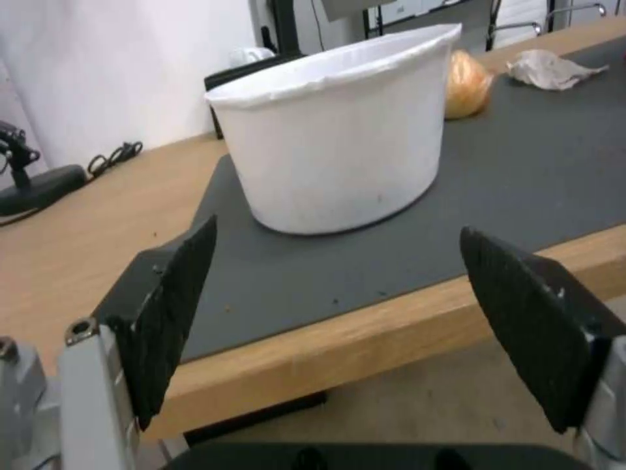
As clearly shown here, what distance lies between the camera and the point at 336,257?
0.230 m

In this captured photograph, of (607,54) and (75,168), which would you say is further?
(75,168)

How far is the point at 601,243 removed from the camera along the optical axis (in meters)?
0.178

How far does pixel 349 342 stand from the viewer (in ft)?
0.584

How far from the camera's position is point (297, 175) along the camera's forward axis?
22.4 centimetres

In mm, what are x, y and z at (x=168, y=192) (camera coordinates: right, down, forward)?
(-207, -46, 455)

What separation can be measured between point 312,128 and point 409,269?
0.092m

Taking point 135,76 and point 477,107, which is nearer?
point 477,107

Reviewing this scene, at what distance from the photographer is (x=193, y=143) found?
69.1 centimetres

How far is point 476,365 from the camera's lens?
1.134 m

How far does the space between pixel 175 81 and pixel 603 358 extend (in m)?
0.818

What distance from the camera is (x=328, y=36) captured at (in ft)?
8.873

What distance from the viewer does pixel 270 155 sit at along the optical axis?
0.223 meters

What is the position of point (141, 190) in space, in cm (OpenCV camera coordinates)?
(-26.7, -5.2, 49.3)

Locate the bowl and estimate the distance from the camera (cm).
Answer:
(339, 138), 20.8 cm

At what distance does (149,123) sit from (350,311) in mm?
737

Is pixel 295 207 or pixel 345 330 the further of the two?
pixel 295 207

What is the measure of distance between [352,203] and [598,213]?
6.05 inches
